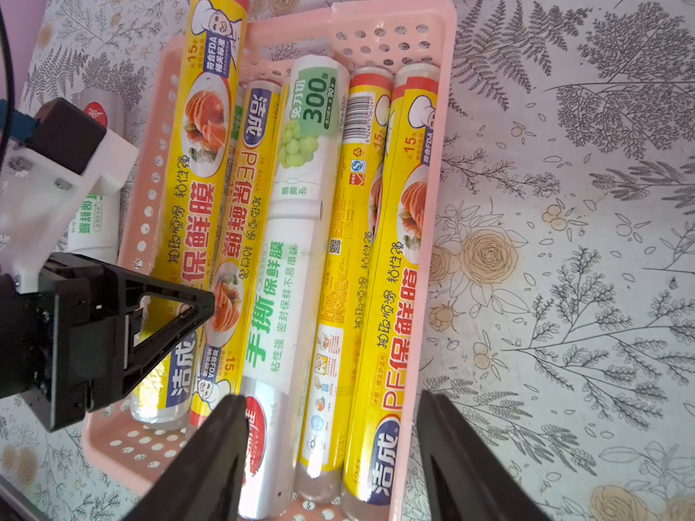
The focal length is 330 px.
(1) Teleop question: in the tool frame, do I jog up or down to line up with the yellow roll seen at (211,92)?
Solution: up
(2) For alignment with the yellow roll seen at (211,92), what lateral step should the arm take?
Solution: 9.0 centimetres left
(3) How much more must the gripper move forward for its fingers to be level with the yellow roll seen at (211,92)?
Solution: 20.2 centimetres
